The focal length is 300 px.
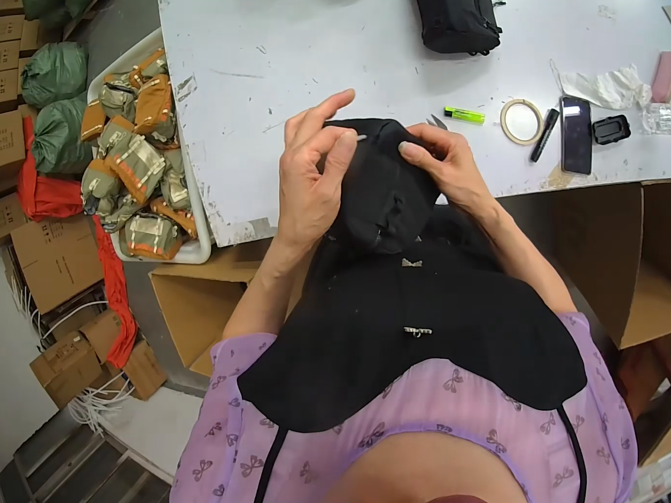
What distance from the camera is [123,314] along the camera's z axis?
8.373ft

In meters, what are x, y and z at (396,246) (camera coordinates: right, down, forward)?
(0.069, -0.006, 0.335)

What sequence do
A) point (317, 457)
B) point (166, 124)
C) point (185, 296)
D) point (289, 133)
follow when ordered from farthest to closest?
point (185, 296) > point (166, 124) > point (289, 133) > point (317, 457)

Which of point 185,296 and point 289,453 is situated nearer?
point 289,453

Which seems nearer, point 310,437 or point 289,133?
point 310,437

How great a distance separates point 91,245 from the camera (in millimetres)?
2322

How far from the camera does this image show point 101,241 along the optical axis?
2325 mm

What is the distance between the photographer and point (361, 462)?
0.145m

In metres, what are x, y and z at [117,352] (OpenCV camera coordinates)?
(-2.338, 1.073, 2.440)

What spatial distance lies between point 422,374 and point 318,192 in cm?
16.1

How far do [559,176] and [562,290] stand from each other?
0.325m

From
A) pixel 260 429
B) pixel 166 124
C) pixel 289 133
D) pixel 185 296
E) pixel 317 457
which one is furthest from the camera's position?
pixel 185 296

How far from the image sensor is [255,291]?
0.313m

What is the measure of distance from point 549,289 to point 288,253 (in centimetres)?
31.0

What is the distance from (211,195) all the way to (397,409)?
2.456 ft

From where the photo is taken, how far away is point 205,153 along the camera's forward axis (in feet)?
2.355

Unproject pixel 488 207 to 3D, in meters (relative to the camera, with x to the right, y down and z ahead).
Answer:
(0.168, -0.049, 0.295)

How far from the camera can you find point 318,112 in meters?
0.256

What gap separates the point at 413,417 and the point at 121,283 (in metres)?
3.108

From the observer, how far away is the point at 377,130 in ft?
0.897

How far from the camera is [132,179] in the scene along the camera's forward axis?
751 millimetres

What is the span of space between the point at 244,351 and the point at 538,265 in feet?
1.173

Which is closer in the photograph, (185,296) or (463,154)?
(463,154)
